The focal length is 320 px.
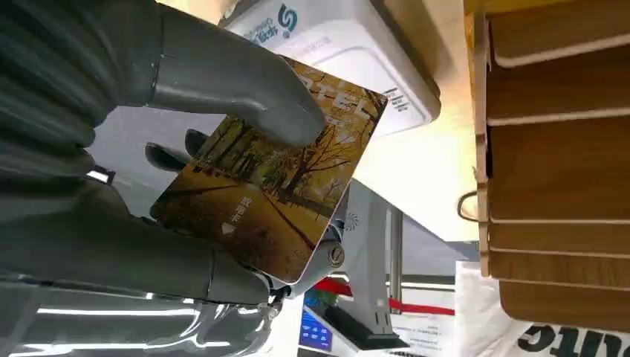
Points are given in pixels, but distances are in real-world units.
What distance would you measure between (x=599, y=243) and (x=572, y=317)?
5.9 cm

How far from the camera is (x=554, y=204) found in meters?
0.141

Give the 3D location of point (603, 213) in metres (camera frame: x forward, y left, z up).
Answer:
(0.133, -0.120, -0.013)

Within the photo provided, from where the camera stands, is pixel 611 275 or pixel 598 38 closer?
pixel 598 38

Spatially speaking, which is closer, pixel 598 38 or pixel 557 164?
pixel 598 38

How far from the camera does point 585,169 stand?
0.468 feet

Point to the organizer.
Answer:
(557,149)

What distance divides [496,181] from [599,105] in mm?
55

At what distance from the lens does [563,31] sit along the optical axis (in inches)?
3.85

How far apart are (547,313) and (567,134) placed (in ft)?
0.340

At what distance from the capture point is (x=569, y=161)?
0.482 ft

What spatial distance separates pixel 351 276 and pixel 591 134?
1.316 metres

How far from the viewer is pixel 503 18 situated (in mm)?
107

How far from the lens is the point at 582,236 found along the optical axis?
0.149 m

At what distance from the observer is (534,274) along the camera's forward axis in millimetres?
171

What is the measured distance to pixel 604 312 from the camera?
0.567 ft

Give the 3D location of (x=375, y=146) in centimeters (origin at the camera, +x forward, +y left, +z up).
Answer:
(30.0, -5.6, 3.2)

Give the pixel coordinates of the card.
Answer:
[278,170]

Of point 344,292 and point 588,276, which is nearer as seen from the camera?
point 588,276
